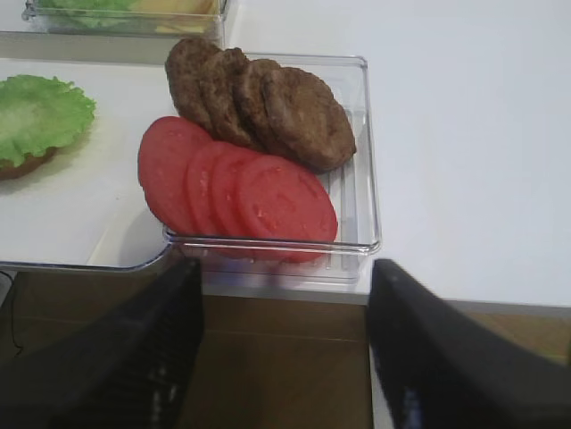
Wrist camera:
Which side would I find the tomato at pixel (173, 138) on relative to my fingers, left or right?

Left

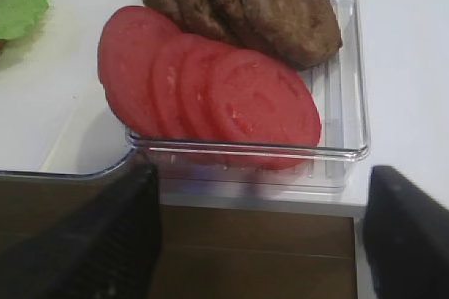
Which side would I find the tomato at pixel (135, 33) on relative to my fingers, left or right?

Left

